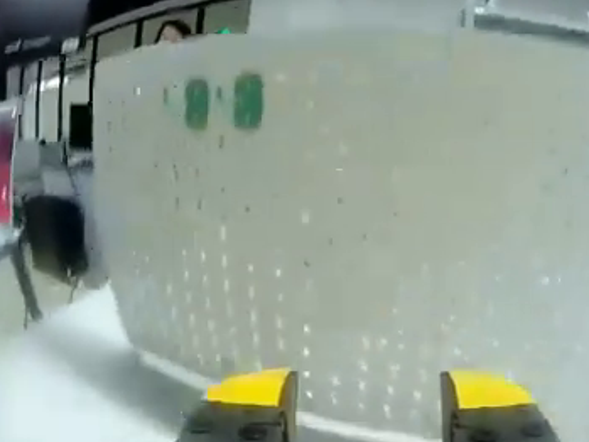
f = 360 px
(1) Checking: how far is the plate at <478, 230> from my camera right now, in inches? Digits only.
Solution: 8.5
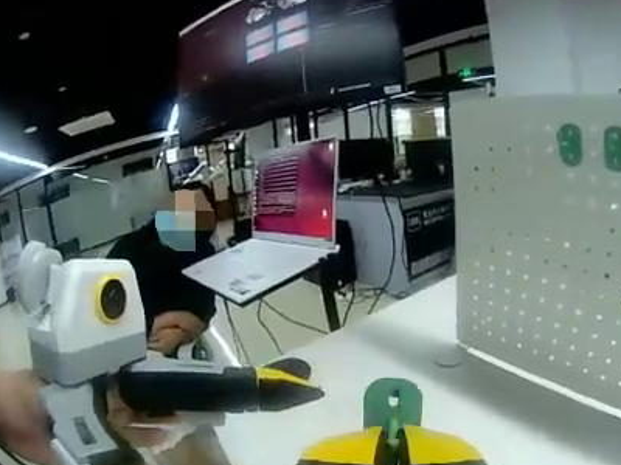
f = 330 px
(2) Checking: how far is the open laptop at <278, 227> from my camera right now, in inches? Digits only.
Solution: 33.5
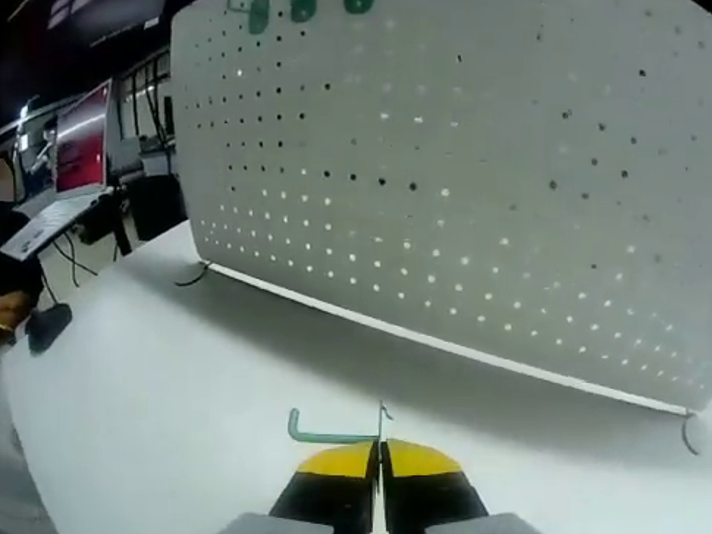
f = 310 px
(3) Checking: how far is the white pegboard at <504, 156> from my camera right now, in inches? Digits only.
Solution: 7.4
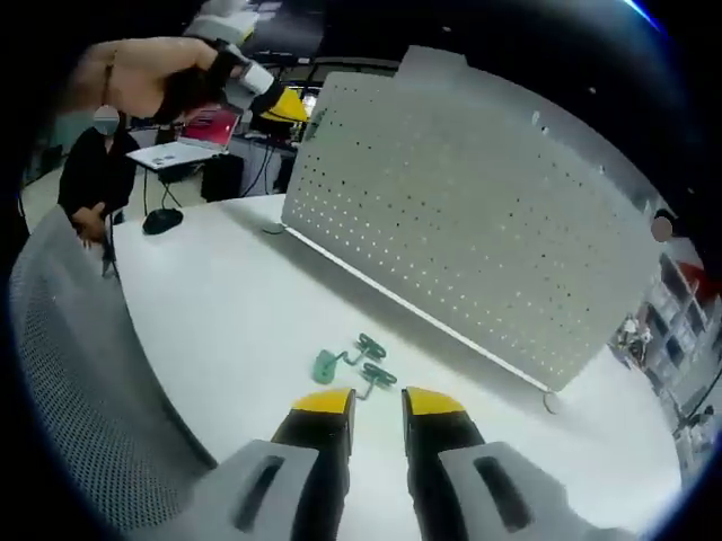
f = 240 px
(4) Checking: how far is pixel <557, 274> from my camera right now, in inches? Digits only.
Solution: 11.4
